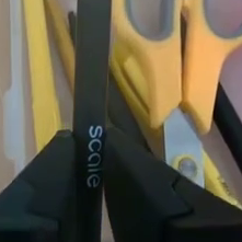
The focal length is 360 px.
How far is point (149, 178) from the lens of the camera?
0.079m

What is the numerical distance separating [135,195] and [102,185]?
0.92 inches

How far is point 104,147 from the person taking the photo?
103mm

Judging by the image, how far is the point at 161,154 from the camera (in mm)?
149

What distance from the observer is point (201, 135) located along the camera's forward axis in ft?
0.565

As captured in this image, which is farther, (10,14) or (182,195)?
(10,14)

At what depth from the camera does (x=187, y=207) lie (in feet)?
0.225

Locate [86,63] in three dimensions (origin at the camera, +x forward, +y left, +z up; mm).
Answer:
(99, 10, 16)

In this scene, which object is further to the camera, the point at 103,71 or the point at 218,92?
the point at 218,92

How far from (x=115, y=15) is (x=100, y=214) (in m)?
0.092

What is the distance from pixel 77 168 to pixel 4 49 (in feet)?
0.296

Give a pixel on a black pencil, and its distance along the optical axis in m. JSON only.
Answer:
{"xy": [94, 30], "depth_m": 0.097}

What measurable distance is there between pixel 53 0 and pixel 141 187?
12.2 cm

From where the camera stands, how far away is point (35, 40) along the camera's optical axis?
0.149m

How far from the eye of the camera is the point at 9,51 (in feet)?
0.535

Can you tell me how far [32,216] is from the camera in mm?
60

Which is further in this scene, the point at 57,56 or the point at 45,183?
the point at 57,56

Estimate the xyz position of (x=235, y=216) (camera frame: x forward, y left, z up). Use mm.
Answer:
(67, -19, -16)
